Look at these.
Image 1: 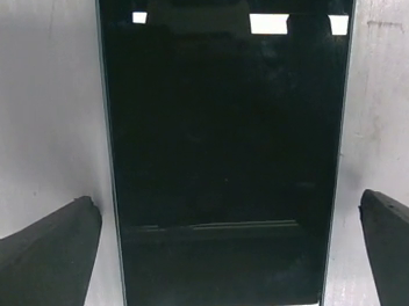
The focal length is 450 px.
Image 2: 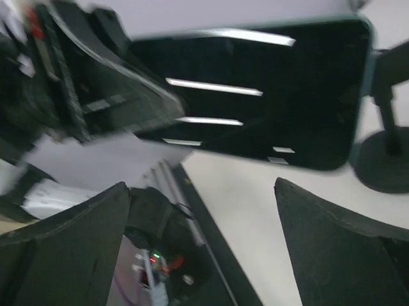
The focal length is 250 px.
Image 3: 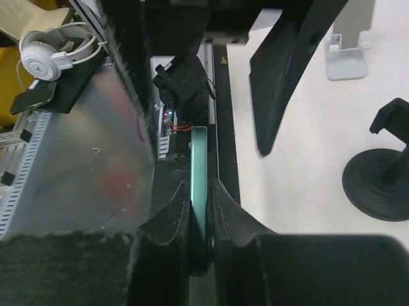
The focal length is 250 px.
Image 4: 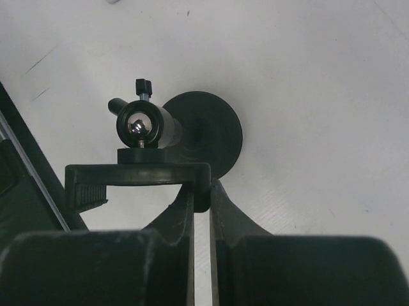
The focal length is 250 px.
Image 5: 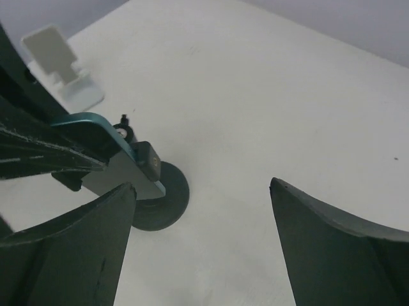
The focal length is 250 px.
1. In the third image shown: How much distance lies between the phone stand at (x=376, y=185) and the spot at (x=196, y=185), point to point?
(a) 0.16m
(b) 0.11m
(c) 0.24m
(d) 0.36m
d
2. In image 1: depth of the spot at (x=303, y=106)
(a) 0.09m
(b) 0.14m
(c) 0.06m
b
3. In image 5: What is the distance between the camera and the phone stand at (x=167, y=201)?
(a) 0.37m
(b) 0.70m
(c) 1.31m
a
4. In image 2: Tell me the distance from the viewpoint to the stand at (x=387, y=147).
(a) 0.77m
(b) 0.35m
b
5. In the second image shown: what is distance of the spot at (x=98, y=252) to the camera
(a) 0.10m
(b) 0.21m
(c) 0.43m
a
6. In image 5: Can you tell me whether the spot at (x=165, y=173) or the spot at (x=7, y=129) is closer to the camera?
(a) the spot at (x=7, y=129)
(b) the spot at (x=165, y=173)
a
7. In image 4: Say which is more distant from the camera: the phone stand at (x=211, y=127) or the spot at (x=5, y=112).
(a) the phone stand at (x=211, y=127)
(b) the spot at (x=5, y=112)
b
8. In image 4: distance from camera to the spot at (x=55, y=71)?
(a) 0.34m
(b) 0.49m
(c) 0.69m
a
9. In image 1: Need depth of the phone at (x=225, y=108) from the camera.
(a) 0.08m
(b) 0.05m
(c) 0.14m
c
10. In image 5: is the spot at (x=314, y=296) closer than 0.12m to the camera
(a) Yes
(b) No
a
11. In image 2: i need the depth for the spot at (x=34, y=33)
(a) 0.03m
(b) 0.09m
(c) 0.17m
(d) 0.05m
c
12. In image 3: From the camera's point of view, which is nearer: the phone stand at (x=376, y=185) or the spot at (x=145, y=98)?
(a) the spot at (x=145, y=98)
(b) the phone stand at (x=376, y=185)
a
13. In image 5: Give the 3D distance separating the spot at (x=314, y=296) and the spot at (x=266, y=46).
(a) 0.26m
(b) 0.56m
b
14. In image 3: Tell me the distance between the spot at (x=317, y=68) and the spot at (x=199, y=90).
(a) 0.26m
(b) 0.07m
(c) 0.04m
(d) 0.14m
a
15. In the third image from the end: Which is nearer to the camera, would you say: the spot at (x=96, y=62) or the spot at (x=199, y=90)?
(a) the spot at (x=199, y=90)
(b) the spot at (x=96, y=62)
a
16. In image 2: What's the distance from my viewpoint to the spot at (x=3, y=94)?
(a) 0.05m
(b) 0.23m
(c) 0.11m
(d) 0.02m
b
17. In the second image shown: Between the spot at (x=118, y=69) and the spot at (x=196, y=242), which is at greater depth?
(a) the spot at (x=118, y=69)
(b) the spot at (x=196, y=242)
b
